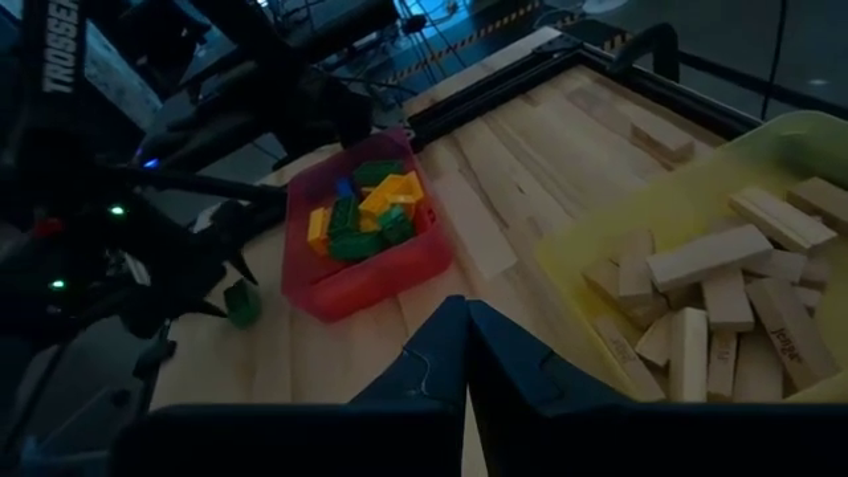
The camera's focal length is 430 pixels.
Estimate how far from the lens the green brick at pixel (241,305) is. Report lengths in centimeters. 53.9cm or so.
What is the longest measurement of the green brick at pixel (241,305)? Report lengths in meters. Roughly 0.059m.
